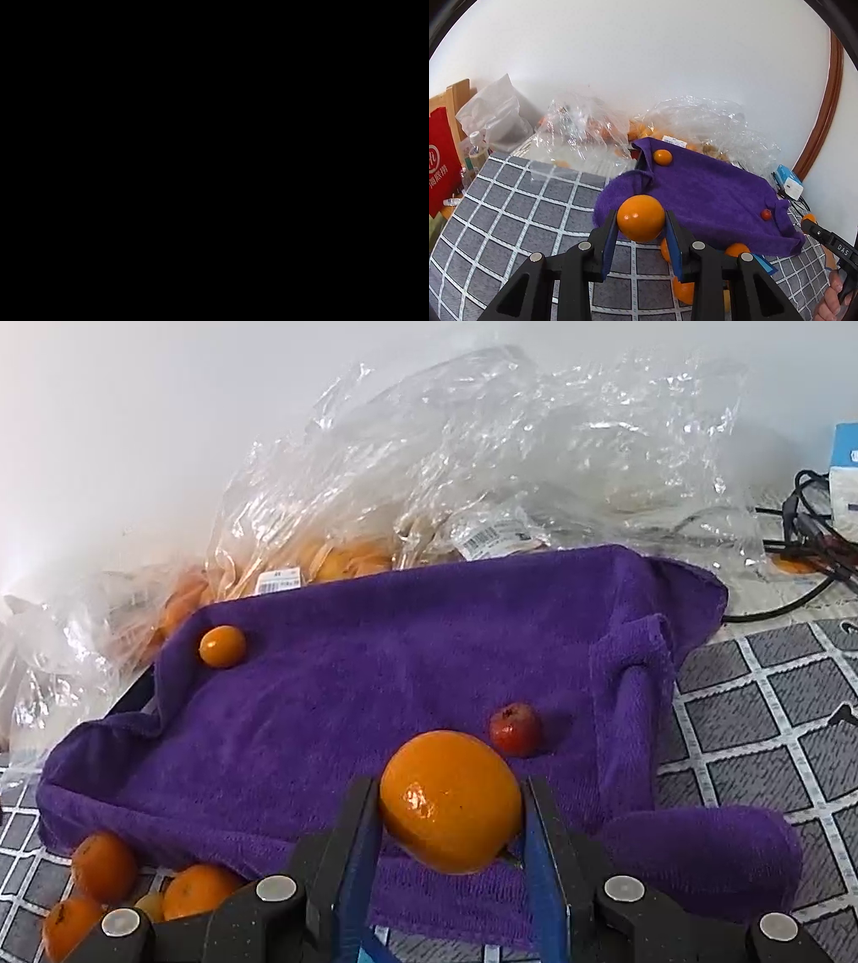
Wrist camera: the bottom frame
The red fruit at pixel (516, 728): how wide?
My estimate is 22 mm.
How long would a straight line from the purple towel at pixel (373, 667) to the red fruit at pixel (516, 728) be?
I get 124 mm.
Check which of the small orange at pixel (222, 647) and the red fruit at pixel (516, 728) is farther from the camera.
The farther one is the small orange.
